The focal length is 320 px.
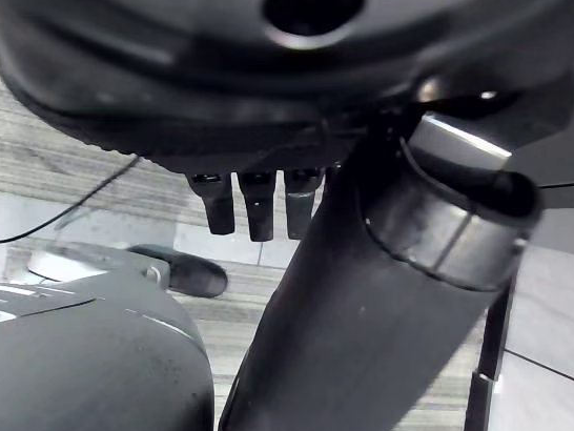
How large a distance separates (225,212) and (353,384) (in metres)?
0.12

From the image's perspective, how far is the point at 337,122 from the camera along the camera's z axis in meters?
0.07

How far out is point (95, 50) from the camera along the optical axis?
51mm

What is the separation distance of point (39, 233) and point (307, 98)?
0.67 meters

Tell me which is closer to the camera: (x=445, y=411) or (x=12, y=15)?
(x=12, y=15)

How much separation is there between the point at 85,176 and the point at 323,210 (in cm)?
62.5

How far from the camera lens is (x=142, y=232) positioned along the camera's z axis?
23.44 inches

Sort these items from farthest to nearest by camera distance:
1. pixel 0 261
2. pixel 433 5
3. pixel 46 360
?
pixel 0 261 > pixel 46 360 > pixel 433 5

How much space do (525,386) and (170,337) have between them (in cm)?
81.8

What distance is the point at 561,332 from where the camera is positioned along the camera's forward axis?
605mm

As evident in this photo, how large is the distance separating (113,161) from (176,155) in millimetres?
574

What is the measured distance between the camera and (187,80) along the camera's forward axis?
5.9cm

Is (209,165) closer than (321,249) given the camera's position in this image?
No

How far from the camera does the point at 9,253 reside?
0.56 metres

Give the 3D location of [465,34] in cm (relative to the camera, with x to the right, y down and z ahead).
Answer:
(2.6, -2.6, 4.5)

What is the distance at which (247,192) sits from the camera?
147mm

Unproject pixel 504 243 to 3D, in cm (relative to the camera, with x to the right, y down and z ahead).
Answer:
(3.3, 0.4, 4.8)

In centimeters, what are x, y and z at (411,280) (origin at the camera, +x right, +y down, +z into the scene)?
(2.1, 1.1, 5.3)

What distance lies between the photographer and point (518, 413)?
2.179 feet

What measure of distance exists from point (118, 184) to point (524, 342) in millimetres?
896

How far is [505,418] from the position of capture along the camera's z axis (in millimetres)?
693

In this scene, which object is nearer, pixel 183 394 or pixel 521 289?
pixel 183 394

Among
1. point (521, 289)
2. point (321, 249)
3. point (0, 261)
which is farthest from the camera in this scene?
point (521, 289)
